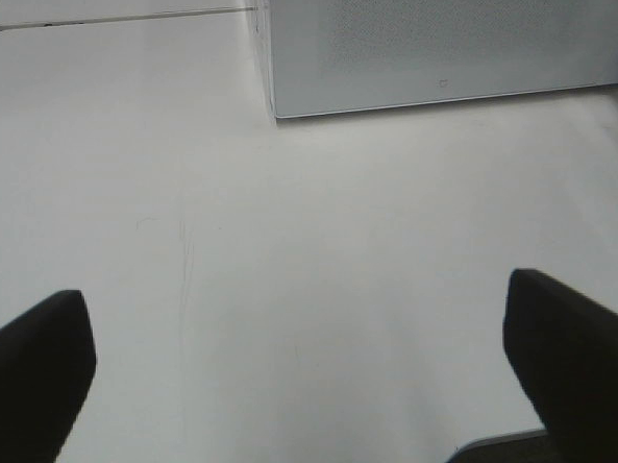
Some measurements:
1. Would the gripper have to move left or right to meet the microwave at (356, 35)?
Right.
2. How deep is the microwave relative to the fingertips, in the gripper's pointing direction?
377 mm.
